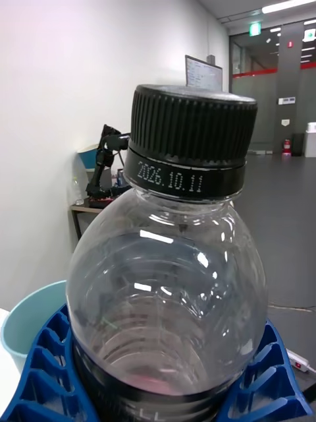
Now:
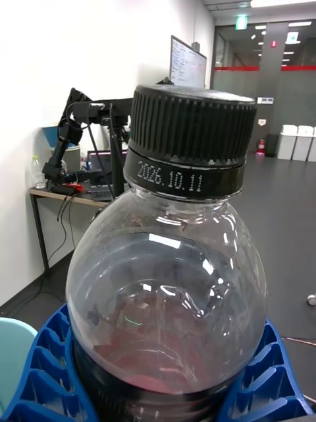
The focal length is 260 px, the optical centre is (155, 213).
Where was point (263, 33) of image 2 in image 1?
[279, 35]
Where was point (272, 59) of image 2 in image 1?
[290, 59]
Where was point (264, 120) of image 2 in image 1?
[287, 120]
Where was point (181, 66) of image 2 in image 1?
[197, 81]
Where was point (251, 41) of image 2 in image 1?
[266, 44]
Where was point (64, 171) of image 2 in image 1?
[101, 188]
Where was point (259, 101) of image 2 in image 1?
[280, 102]
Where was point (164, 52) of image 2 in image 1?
[180, 69]
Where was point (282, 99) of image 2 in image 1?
[305, 97]
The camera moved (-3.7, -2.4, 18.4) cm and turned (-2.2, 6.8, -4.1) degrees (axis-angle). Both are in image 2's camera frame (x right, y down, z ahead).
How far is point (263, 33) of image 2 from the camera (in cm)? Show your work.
Same point in image 1: (279, 35)
Lens distortion: small
Without the rotation = (279, 35) rotated by (2.2, -6.8, 4.1) degrees = (258, 38)
Disparity in x = 258 − 263 = -5 px, too small to triangulate
Depth by eye ≈ 516.8 cm
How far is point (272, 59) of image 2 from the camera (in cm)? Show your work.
Same point in image 1: (290, 59)
Lens distortion: small
Without the rotation = (290, 59) rotated by (2.2, -6.8, 4.1) degrees = (266, 63)
Disparity in x = 266 − 272 = -6 px, too small to triangulate
Depth by eye ≈ 525.9 cm
